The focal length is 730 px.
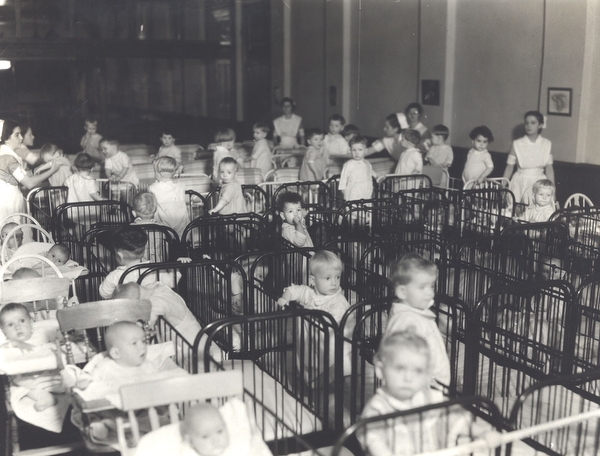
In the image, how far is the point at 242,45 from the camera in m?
20.3

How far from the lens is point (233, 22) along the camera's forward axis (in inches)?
801

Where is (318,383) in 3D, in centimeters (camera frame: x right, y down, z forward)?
(11, 96, 450)

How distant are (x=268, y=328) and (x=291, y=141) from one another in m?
9.86

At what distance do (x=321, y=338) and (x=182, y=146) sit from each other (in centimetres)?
933

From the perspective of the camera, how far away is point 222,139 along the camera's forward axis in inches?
409

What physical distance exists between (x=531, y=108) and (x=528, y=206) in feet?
12.0

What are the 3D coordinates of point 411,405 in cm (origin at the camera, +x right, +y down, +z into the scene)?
(51, 81, 330)

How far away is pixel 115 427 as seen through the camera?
3.77 metres

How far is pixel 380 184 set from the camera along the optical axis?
10.8m

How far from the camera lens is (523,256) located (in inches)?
262

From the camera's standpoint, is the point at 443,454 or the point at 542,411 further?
the point at 542,411

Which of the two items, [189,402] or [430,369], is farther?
[189,402]

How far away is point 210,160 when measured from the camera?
12.1m

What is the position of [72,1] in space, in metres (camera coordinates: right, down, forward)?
(-5.81, -5.78, 18.53)

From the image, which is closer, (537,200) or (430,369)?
(430,369)

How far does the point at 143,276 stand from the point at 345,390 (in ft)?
5.43

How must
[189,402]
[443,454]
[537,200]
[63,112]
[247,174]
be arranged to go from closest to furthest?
1. [443,454]
2. [189,402]
3. [537,200]
4. [247,174]
5. [63,112]

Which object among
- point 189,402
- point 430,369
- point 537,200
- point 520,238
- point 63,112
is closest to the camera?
point 430,369

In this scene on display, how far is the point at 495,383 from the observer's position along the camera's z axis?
5.23 metres

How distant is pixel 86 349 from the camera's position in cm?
440

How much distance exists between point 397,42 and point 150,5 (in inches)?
309

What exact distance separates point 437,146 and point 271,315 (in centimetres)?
857
